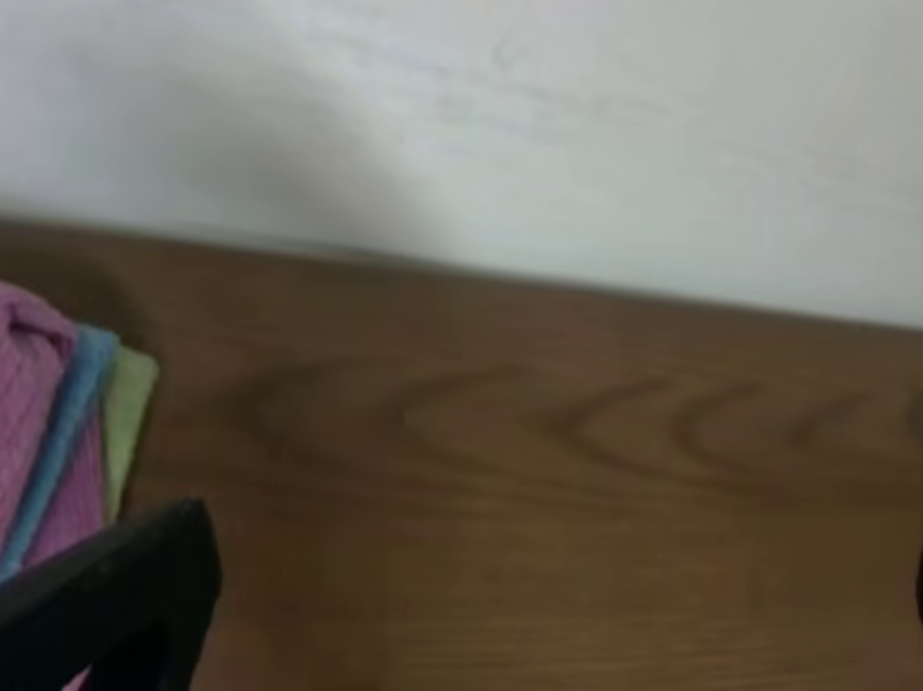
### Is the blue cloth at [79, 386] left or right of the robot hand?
Left for the blue cloth at [79, 386].

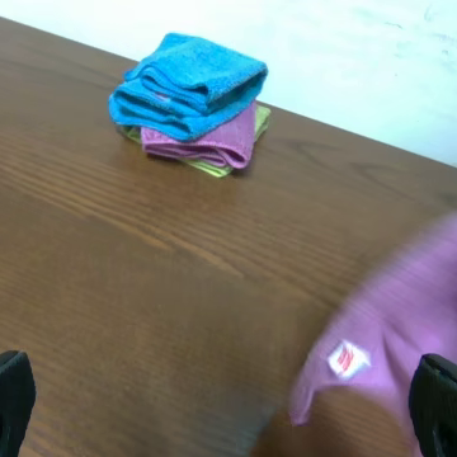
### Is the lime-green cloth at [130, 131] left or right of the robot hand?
Left for the lime-green cloth at [130, 131].

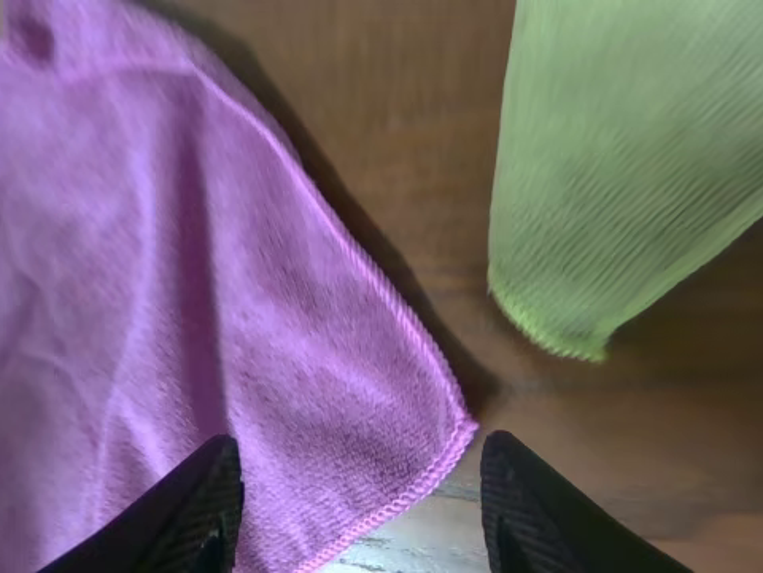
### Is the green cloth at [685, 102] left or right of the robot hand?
Right for the green cloth at [685, 102].

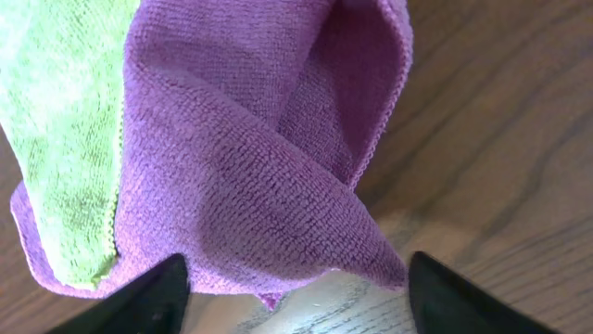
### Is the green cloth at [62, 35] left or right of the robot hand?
Left for the green cloth at [62, 35].

